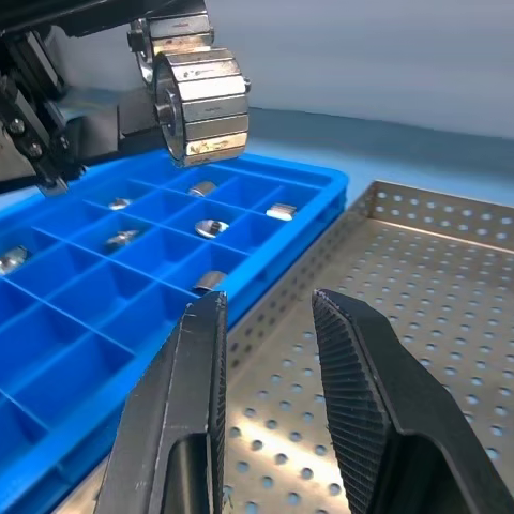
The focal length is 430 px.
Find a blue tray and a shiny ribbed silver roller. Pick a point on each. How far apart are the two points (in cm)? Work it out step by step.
Blue tray: pixel (12, 369), depth ≈ 28.4 cm
Shiny ribbed silver roller: pixel (200, 86), depth ≈ 13.0 cm
Difference in the image plane ≈ 18.5 cm
Depth difference = 28.4 − 13.0 = 15.4 cm
Total distance = √(difference in the image plane² + depth difference²) = √(18.5² + 15.4²) = 24.1 cm
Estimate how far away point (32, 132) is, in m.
0.135
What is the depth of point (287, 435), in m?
0.238
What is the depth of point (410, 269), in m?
0.346
